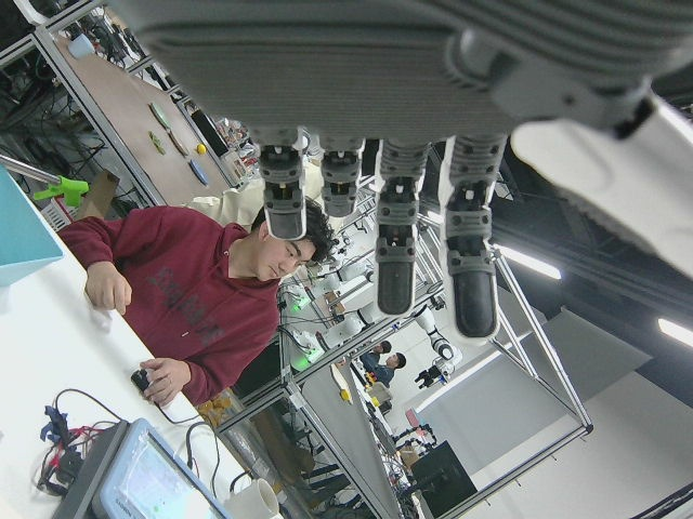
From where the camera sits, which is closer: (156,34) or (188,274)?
(156,34)

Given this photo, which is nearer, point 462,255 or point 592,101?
point 592,101

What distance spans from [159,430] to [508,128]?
1122mm

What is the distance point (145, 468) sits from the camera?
2.520 ft

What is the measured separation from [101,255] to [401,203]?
3.915ft

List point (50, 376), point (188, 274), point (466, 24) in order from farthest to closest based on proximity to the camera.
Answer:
point (188, 274)
point (50, 376)
point (466, 24)

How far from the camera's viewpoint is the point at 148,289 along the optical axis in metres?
1.366

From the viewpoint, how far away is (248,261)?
1.457m

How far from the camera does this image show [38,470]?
0.704 meters

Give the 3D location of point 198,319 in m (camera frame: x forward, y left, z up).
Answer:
(1.419, 0.424, -0.176)

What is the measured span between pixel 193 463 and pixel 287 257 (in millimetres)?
601

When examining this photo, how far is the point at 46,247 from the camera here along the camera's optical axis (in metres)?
0.882

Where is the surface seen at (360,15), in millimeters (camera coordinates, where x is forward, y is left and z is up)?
(78, -2, 38)

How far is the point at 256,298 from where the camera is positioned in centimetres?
151.3

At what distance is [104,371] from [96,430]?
0.561 feet

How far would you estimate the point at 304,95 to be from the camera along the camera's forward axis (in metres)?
0.096

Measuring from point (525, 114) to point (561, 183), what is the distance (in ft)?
0.058

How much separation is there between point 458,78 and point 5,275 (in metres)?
0.885

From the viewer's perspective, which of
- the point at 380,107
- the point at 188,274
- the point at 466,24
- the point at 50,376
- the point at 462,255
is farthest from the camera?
the point at 188,274

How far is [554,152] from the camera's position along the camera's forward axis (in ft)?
0.301

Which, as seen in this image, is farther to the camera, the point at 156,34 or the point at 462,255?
the point at 462,255

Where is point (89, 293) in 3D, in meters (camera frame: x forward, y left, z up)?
(1.106, 0.573, -0.080)

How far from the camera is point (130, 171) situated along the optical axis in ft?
6.889
